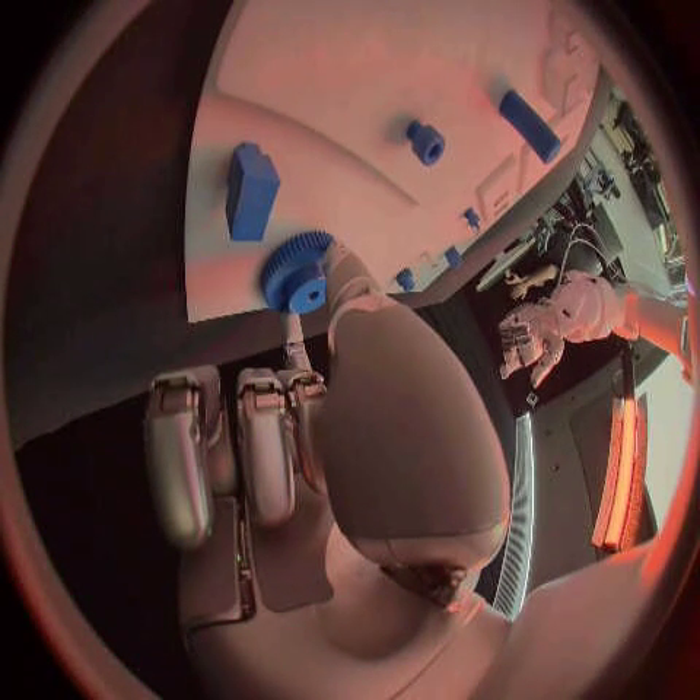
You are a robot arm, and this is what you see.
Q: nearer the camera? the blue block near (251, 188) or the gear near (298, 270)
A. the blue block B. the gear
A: A
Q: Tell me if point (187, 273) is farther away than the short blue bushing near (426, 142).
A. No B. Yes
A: B
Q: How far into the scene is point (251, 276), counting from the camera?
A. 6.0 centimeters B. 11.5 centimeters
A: B
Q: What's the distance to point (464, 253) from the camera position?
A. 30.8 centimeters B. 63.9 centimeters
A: A
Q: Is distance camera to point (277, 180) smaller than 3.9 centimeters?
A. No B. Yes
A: A
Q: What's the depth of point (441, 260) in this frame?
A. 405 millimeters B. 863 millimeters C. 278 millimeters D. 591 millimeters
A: C
